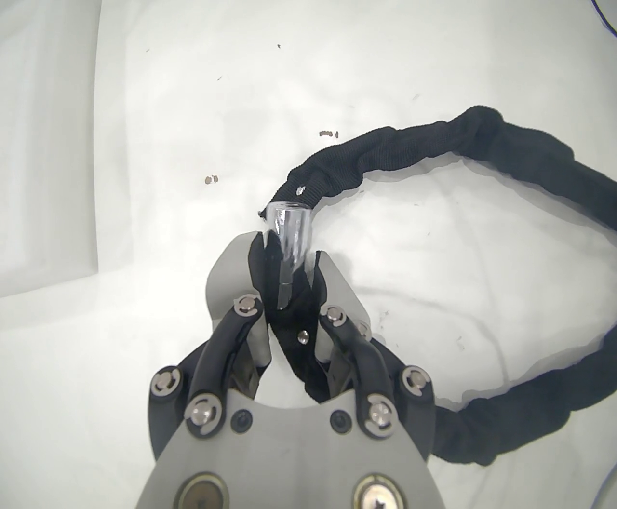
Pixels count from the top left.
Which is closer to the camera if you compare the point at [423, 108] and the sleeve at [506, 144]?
the sleeve at [506, 144]
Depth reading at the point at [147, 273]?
around 15.0cm
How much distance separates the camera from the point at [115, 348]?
around 14.7cm
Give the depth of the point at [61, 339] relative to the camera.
around 15.3cm
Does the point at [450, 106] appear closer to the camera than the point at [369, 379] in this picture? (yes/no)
no
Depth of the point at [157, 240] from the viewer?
around 15.1cm
